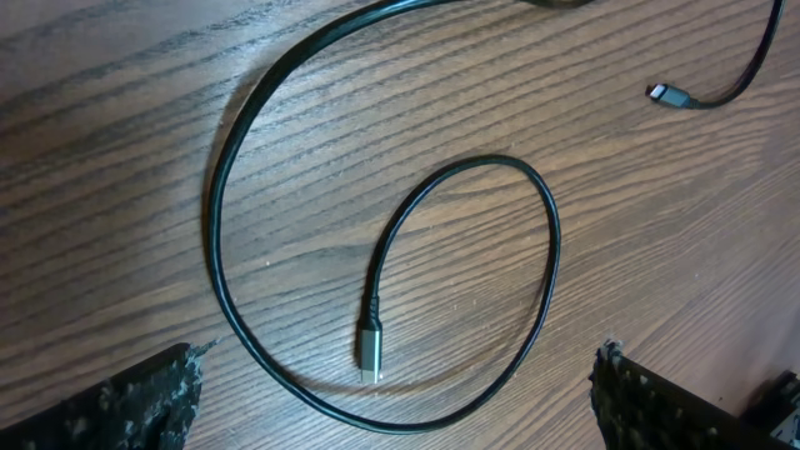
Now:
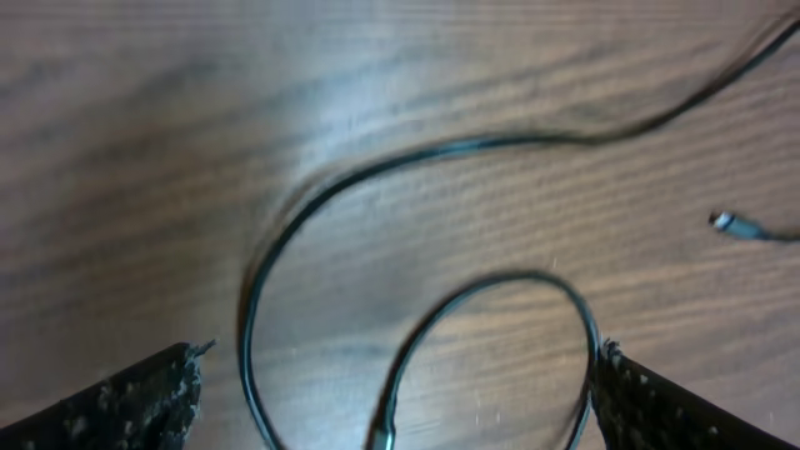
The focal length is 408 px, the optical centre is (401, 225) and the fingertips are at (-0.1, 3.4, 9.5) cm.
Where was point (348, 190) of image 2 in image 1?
[299, 72]
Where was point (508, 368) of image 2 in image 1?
[478, 253]
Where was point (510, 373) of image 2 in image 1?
[481, 258]
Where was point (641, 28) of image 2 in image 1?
out of view
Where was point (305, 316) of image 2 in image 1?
[273, 222]
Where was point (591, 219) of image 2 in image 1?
[543, 98]
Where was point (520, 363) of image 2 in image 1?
[489, 247]
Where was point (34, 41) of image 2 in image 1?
out of view
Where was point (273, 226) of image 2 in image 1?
[223, 126]
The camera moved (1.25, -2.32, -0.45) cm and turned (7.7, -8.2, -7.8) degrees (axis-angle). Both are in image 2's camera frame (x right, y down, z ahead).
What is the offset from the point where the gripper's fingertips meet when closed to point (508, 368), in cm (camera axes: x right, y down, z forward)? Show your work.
In image 1: (478, 253)
Lens distortion: small
With the camera's turn undone = (478, 253) rotated by (-7.7, 8.2, 7.8) degrees = (534, 326)
Disparity in y = 326 - 368 = -42 px
Pixels from centre = 326 - 225 = 101 px
Depth = (focal length * move down - pixels from centre * move ahead) / disparity = (408 * (-2.32) - 101 * (-0.45)) / (-42) = (-946.56 - (-45.45)) / (-42) = -901.11 / (-42) = 21.5 cm
Right of the camera = (x - centre x) * depth / focal length = (508 - 401) * 21.5 / 408 = 5.6 cm
Down from the camera = (y - centre y) * depth / focal length = (368 - 225) * 21.5 / 408 = 7.5 cm
Offset = (right, down, depth) - fingertips = (5.6, 7.5, 21.5) - (-0.1, 3.4, 9.5) = (5.7, 4.1, 12.0) cm
Would closing now pinch that exact spot? no
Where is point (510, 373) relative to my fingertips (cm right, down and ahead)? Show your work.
In image 1: (481, 258)
Lens distortion: small
With the camera's turn undone = (481, 258) rotated by (-7.7, 8.2, 7.8) degrees = (537, 332)
Disparity in y = 332 - 373 = -41 px
Pixels from centre = 332 - 225 = 107 px
Depth = (focal length * move down - pixels from centre * move ahead) / disparity = (408 * (-2.32) - 107 * (-0.45)) / (-41) = (-946.56 - (-48.15)) / (-41) = -898.41 / (-41) = 21.9 cm
Right of the camera = (x - centre x) * depth / focal length = (510 - 401) * 21.9 / 408 = 5.9 cm
Down from the camera = (y - centre y) * depth / focal length = (373 - 225) * 21.9 / 408 = 7.9 cm
Offset = (right, down, depth) - fingertips = (5.9, 7.9, 21.9) - (-0.1, 3.4, 9.5) = (6.0, 4.5, 12.4) cm
Would closing now pinch that exact spot? no
